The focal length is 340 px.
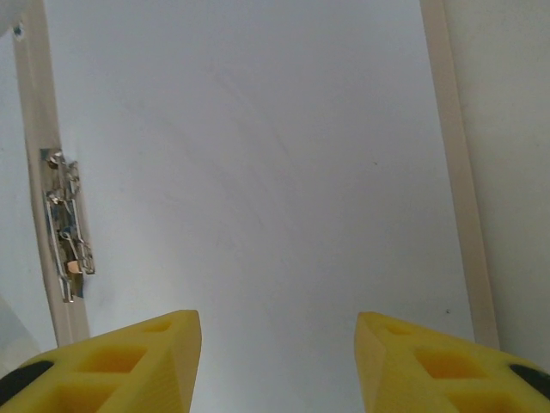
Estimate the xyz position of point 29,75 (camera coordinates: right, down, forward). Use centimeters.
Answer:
(-17.6, -9.5, 24.2)

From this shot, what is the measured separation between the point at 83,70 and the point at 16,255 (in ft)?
0.536

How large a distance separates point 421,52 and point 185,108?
107 mm

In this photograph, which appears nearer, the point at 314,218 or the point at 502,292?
the point at 502,292

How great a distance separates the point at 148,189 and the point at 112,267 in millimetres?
59

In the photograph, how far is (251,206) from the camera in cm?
14.8

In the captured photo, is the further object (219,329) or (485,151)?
(219,329)

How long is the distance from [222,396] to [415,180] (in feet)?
0.443

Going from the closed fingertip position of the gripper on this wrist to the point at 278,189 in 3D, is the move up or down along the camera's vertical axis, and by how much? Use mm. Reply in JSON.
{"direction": "up", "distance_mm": 41}

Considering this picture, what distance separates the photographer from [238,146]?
0.150m

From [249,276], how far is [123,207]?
93mm

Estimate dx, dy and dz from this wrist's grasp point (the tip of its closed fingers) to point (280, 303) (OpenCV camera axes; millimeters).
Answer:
(2, 7, 50)

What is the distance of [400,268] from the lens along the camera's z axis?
0.117m

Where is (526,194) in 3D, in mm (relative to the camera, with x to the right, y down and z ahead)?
(74, -4, 98)

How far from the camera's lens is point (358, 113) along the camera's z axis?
122mm

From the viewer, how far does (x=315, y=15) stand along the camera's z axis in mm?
128

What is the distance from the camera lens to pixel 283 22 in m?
0.135

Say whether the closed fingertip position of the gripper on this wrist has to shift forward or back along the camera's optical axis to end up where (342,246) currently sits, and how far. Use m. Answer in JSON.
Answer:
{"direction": "forward", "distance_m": 0.034}

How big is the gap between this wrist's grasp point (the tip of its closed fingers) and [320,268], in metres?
0.044

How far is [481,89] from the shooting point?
4.01 inches

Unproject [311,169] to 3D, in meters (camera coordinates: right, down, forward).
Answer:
(0.015, -0.014, 0.132)

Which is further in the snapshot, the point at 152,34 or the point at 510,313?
the point at 152,34

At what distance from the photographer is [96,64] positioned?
19.9cm

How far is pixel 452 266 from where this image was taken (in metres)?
0.109

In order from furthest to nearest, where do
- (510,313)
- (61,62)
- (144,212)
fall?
(61,62)
(144,212)
(510,313)

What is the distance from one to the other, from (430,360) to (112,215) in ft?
0.605

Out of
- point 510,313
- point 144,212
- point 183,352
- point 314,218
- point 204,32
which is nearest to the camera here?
point 183,352
